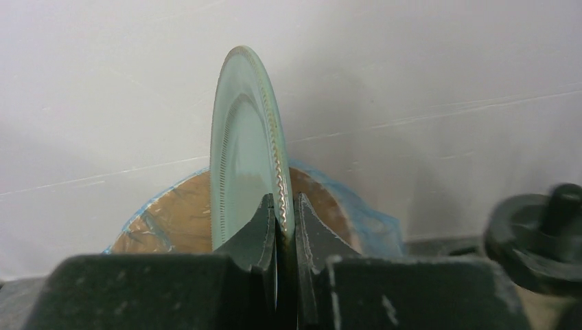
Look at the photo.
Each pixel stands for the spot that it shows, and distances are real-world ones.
[INFO] the spot at pixel x=225, y=130 distance from the spot at pixel x=495, y=45: 25.1 centimeters
[INFO] lens-to-spot at pixel x=495, y=45 distance: 26.4 centimeters
[INFO] shallower of the spot at pixel x=361, y=26 and the spot at pixel x=267, y=89: the spot at pixel x=267, y=89
[INFO] camera range to the spot at pixel x=300, y=219: 10.6 centimeters
[INFO] foreground pick, the spot at pixel x=110, y=129 vs the spot at pixel x=225, y=130: the spot at pixel x=225, y=130
[INFO] the spot at pixel x=521, y=40 depth value: 26.0 centimeters
